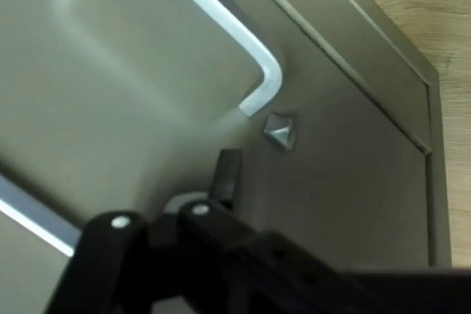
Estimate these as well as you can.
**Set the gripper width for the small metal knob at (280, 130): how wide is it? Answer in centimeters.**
approx. 1.6 cm

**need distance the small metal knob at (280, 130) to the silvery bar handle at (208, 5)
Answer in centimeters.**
approx. 6.5 cm

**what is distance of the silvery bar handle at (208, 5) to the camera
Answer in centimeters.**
approx. 17.8 cm

